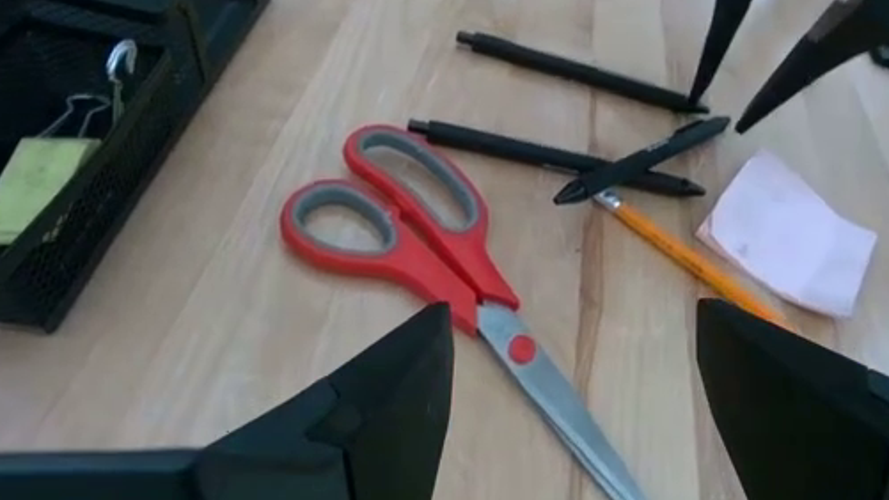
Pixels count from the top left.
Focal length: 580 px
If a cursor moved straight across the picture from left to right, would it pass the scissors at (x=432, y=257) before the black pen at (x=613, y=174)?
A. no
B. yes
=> B. yes
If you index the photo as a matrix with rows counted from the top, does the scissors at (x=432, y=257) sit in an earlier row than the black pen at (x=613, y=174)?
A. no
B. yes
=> A. no
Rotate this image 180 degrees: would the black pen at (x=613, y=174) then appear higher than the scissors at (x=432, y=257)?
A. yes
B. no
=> B. no
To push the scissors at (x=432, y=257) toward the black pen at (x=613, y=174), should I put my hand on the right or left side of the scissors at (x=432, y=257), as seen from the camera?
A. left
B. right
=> A. left
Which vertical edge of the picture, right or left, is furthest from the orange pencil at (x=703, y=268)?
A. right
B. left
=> B. left
